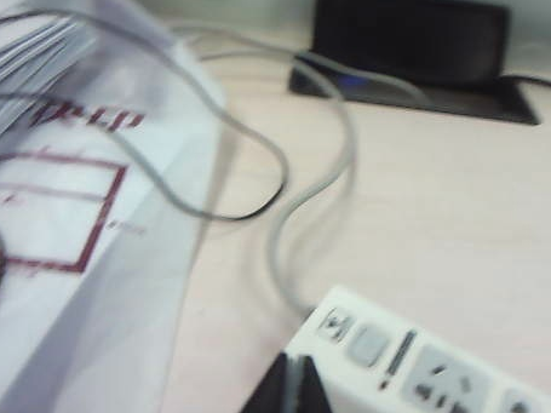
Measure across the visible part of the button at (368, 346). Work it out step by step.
Actual size ≈ 1.4 cm
Edges: (355, 338), (381, 354)
Apparent size = √((381 − 355)² + (354 − 338)²) = 31 px
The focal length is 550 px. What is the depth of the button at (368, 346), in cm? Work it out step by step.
Distance from the camera = focal length × actual size / apparent size = 550 × 1.4 / 31 = 24.8 cm
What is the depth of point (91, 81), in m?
0.44
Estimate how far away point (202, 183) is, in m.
0.38
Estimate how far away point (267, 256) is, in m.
0.35
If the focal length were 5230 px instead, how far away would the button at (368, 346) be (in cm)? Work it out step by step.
Distance from the camera = focal length × actual size / apparent size = 5230 × 1.4 / 31 = 236.2 cm
